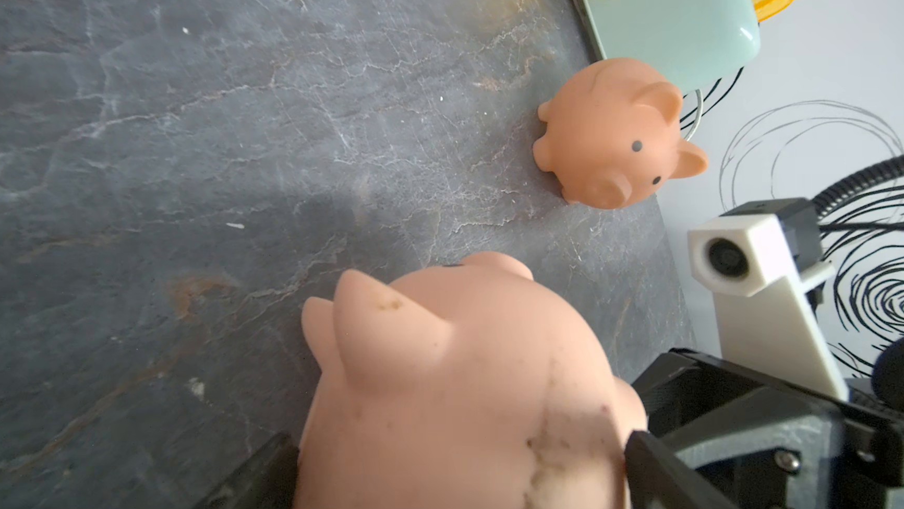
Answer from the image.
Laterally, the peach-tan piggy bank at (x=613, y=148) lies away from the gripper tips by 11.2 cm right.
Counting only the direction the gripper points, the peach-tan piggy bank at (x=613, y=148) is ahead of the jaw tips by 19.1 cm.
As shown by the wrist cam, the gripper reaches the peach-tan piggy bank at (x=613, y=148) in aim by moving up.
